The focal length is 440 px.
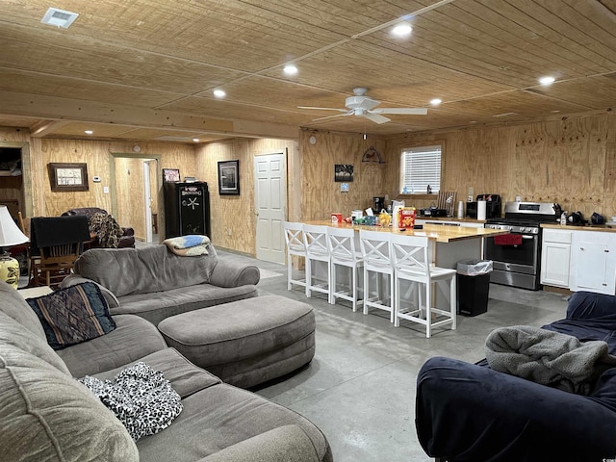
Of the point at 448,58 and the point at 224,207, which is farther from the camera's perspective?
the point at 224,207

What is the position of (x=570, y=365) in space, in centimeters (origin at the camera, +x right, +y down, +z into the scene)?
(104, 53, 173)

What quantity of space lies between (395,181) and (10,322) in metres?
7.20

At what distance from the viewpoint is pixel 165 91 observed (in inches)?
173

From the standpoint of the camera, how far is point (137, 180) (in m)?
10.8

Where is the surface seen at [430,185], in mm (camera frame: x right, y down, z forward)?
(2149, -801, 7625)

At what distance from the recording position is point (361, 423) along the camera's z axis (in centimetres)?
261

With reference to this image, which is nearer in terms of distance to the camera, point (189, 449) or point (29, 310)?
point (189, 449)

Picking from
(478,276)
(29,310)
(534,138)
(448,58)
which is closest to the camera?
(29,310)

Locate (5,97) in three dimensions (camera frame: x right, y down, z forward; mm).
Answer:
(-3044, -1341, 4379)

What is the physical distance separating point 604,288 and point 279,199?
16.2ft

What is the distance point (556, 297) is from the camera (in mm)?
5504

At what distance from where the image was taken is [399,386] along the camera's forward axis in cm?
310

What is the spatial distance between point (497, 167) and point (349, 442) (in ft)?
17.9

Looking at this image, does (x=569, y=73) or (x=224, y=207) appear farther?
(x=224, y=207)

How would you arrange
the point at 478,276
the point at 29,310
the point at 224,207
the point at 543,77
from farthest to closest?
1. the point at 224,207
2. the point at 478,276
3. the point at 543,77
4. the point at 29,310

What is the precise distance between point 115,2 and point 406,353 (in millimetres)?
3223

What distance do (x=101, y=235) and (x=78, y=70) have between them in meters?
3.44

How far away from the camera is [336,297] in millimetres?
5500

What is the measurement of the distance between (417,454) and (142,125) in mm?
4787

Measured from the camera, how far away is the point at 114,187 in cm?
898

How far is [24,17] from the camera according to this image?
2.45 meters

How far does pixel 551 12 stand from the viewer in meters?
2.41
